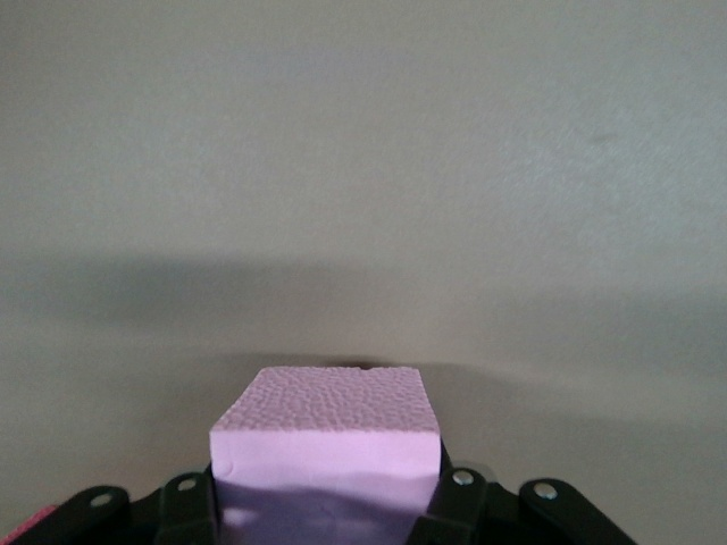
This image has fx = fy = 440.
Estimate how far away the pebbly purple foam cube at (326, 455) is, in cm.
11.7
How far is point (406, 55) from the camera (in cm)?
18.7
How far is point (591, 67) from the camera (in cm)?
18.0
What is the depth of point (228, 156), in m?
0.199
